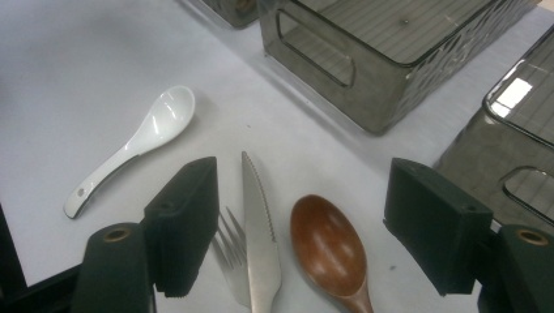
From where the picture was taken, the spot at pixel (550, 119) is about 222 millimetres away.
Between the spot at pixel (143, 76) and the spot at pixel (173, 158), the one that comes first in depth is the spot at pixel (173, 158).
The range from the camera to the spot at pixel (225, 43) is 299 millimetres.
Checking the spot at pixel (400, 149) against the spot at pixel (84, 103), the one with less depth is the spot at pixel (400, 149).
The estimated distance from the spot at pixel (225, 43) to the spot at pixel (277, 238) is 210 millimetres.
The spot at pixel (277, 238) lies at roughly 197 millimetres from the camera.
